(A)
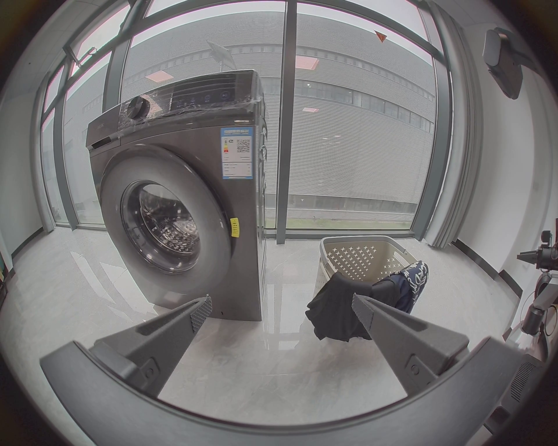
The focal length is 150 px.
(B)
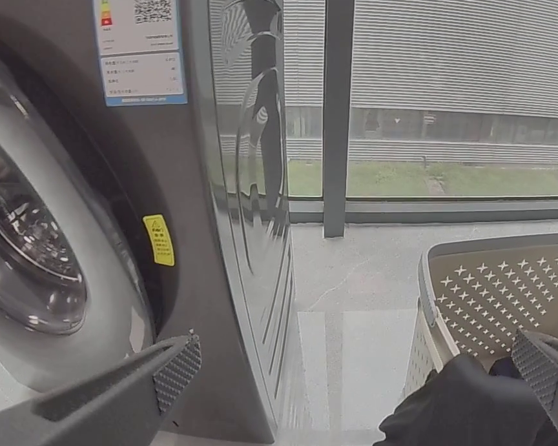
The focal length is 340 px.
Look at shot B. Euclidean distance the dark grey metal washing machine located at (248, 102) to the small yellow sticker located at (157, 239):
0.166 metres
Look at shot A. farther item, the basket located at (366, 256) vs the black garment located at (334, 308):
the basket
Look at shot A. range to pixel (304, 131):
0.944 metres
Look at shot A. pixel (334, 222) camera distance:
1.280 metres
